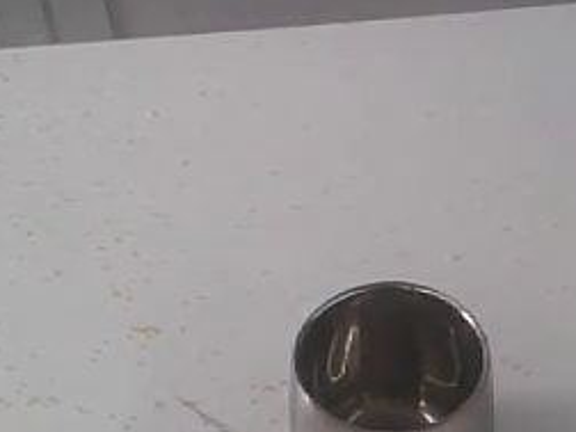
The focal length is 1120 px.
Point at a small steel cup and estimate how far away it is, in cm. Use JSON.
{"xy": [392, 357], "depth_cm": 45.2}
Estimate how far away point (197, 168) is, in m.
0.595
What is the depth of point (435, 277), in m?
0.524
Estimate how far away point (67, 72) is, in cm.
66.6
